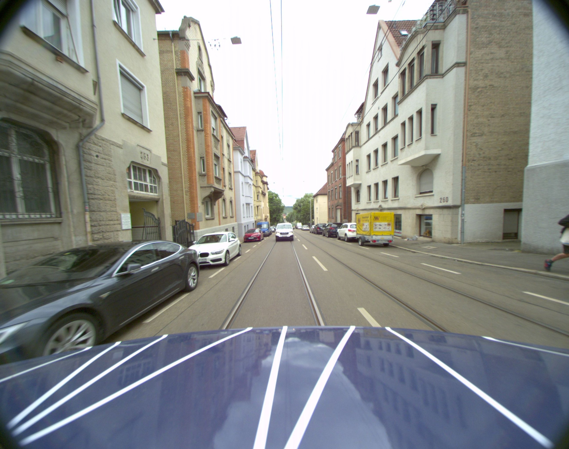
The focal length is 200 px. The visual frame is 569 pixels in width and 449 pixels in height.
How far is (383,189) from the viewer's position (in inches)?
714

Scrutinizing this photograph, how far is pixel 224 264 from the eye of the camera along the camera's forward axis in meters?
8.02

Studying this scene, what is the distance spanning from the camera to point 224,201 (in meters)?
20.6

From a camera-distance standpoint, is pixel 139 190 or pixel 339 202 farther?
pixel 339 202

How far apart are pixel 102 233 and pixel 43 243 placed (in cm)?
140

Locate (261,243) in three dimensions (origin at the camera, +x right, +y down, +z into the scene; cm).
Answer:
(-242, 162, 1994)

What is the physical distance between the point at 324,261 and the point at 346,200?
22.9 metres

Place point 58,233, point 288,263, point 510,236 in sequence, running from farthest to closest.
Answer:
point 510,236 > point 288,263 > point 58,233

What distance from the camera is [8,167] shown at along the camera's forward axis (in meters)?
4.71

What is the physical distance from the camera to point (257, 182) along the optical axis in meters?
43.3

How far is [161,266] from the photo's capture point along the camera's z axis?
13.6ft

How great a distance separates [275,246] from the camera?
628 inches

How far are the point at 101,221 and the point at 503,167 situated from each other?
1806 centimetres

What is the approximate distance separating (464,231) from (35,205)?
16.9m

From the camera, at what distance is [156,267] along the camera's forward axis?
161 inches

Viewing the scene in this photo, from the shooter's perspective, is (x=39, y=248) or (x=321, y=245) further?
(x=321, y=245)

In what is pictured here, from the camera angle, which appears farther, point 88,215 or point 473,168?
point 473,168

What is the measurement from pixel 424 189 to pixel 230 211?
58.3 ft

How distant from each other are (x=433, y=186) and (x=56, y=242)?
17.0 metres

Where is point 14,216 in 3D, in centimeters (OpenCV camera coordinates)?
(-654, -24, 483)

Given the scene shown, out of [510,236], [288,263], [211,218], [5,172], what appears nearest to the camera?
[5,172]

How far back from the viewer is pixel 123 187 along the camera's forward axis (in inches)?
296

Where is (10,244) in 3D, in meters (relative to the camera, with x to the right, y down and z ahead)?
(-6.35, 0.42, 4.62)
